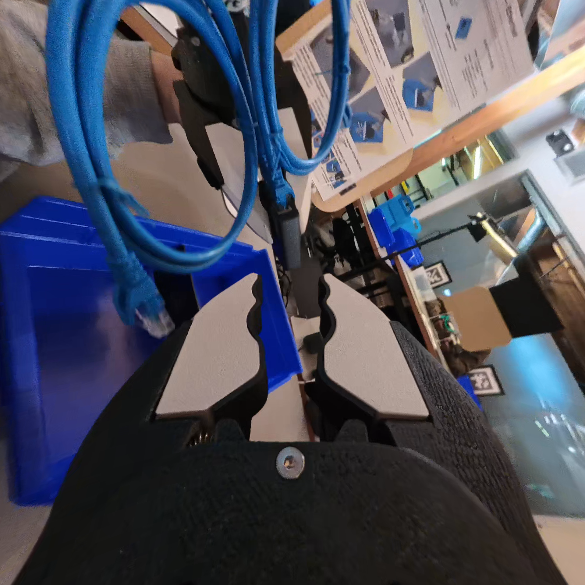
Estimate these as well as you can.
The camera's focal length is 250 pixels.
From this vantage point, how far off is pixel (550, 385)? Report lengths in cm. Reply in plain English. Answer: Along the camera's viewing axis, pixel (550, 385) is 276.5 centimeters out.
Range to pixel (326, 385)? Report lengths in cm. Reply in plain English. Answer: From the lens, pixel (326, 385) is about 7.1 centimeters away.
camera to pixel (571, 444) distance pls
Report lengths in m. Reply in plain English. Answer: From the viewpoint of this photo, pixel (571, 444) is 2.599 meters away.
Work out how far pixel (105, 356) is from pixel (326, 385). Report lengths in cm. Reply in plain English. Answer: Pixel (326, 385) lies at a distance from pixel (105, 356) of about 29.3 centimeters.
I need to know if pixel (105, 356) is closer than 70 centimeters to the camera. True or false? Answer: true
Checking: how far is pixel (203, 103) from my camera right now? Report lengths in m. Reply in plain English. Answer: Measured from the camera, pixel (203, 103) is 0.172 meters away.
